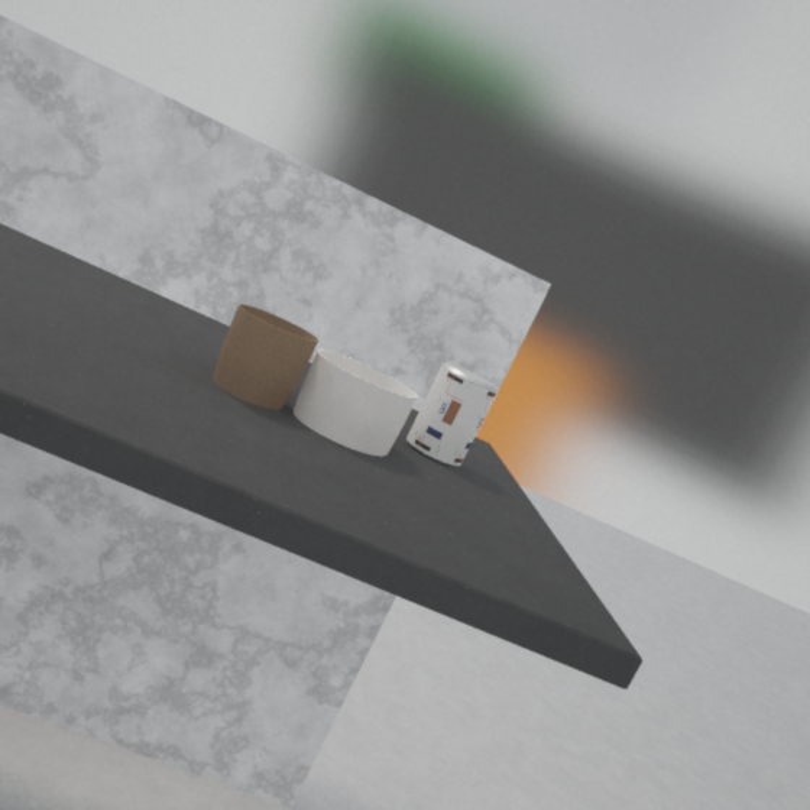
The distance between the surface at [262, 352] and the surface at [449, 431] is 257 mm.
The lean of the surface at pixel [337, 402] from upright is 2°.
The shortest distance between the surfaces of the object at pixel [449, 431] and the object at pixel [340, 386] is 55 mm.
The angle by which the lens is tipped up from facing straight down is 81°.
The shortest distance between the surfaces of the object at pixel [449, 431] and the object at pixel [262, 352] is 170 mm.
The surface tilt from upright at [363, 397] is 1°.
